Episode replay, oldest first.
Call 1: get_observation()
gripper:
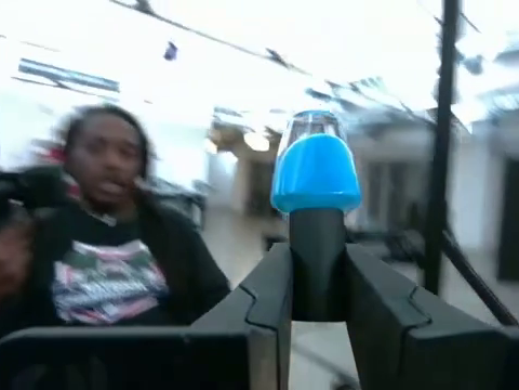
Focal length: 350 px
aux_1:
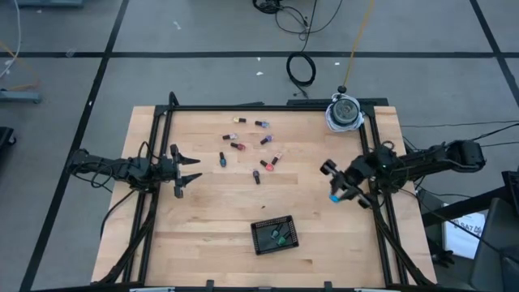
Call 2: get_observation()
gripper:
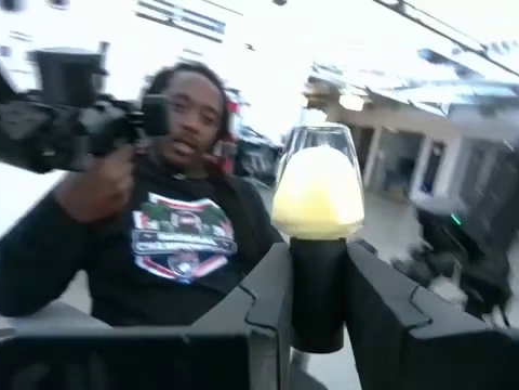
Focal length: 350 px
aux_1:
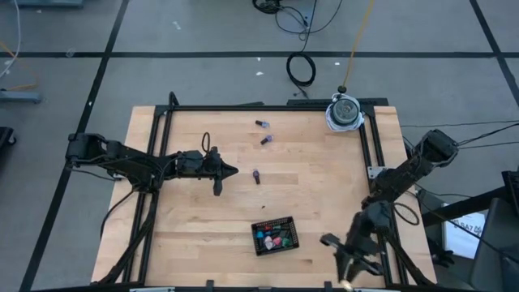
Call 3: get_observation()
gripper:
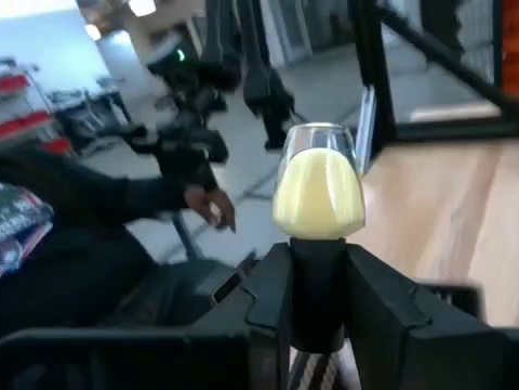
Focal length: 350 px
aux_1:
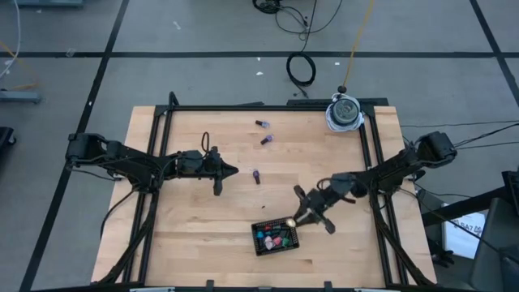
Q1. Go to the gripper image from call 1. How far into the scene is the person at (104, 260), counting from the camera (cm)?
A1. 75.3 cm

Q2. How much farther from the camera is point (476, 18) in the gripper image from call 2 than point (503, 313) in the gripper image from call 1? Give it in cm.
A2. 275.6 cm

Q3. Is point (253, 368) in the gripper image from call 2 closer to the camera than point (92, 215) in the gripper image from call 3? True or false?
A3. true

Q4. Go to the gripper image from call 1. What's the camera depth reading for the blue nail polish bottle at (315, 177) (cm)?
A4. 9.4 cm

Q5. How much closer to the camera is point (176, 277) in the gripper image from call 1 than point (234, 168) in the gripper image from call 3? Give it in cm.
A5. 263.8 cm

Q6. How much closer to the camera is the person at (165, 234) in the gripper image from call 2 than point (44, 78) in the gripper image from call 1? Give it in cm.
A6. 338.6 cm

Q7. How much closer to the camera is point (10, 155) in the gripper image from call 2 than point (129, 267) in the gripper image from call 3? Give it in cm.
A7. 38.7 cm

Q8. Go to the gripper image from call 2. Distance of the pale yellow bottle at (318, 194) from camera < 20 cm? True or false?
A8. true

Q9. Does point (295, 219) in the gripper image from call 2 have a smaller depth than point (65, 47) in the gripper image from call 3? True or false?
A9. true

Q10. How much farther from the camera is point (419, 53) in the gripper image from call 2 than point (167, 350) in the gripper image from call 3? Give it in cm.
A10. 386.7 cm

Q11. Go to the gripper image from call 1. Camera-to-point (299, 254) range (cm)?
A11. 9.6 cm

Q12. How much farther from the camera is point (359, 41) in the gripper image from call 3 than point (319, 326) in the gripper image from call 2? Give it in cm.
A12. 46.6 cm

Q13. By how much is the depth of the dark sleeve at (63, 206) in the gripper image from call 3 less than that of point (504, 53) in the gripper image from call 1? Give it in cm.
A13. 295.3 cm

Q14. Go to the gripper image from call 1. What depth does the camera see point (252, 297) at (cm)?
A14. 7.0 cm

